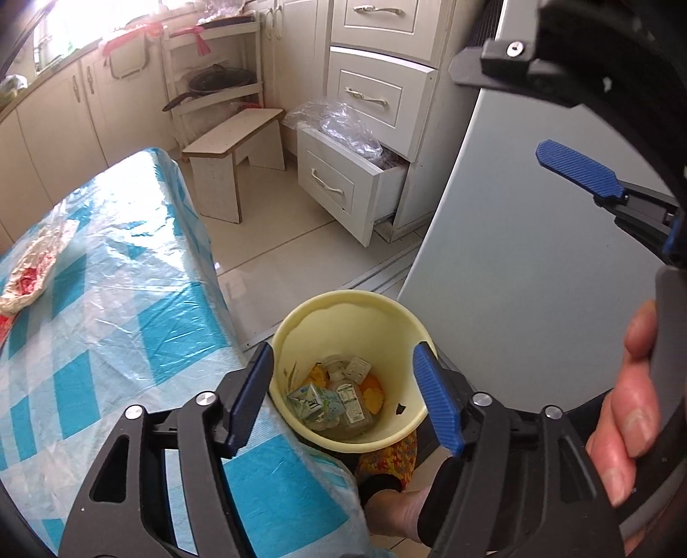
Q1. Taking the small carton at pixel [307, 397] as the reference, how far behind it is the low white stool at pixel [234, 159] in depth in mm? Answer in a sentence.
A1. The distance from the camera to the low white stool at pixel [234, 159] exceeds that to the small carton at pixel [307, 397] by 286 mm.

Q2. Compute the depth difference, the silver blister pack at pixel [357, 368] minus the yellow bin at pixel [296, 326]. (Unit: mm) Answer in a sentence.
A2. The silver blister pack at pixel [357, 368] is farther from the camera than the yellow bin at pixel [296, 326] by 151 mm.

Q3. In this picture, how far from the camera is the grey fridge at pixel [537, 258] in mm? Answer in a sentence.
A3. In this image, the depth of the grey fridge at pixel [537, 258] is roughly 256 mm.

